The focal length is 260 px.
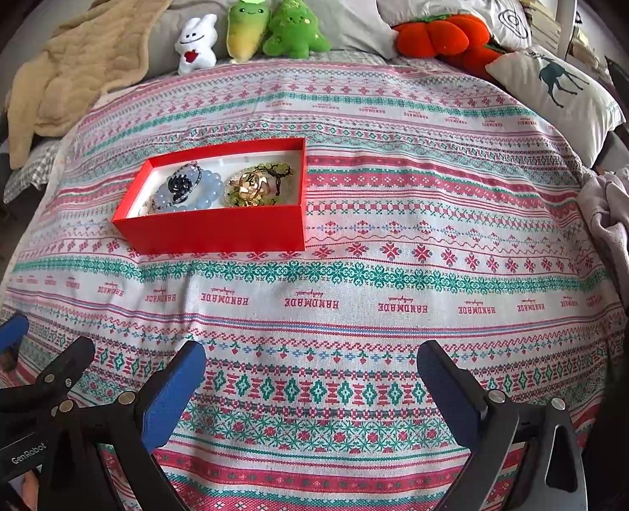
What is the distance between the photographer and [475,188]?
0.847ft

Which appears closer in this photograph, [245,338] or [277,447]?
[277,447]

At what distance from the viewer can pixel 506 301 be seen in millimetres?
187

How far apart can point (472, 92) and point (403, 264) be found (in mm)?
388

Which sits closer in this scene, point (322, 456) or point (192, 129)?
point (322, 456)

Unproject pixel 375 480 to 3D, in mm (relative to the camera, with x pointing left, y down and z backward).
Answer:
(-41, 146, -114)

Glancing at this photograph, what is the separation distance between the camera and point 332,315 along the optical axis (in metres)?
0.19

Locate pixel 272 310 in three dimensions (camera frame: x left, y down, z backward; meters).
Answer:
(0.034, 0.043, -0.196)

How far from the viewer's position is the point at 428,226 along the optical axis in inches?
9.00

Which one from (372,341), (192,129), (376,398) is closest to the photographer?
(376,398)

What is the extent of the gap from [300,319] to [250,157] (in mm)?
163

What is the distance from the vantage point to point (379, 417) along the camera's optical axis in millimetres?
143

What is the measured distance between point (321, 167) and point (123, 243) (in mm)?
241

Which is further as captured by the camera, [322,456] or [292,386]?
[292,386]

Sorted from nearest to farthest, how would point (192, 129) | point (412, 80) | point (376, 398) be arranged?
point (376, 398) → point (192, 129) → point (412, 80)

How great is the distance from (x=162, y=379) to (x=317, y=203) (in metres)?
0.22

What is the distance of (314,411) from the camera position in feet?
0.48

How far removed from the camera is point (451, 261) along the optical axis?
0.681 feet

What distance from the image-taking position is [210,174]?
0.739 feet

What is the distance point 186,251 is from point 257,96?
30.3 cm

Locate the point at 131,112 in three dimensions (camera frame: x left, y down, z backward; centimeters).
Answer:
(40.0, -32.3, -38.6)

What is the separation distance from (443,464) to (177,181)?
32.6cm

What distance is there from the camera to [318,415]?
14.4 centimetres
